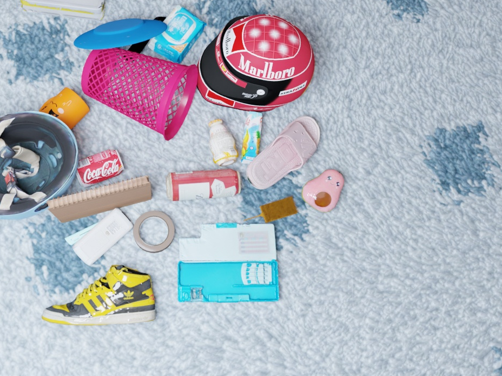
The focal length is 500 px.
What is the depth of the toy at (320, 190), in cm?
118.5
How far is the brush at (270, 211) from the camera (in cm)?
117.6
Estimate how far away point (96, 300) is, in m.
1.018
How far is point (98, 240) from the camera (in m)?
1.105
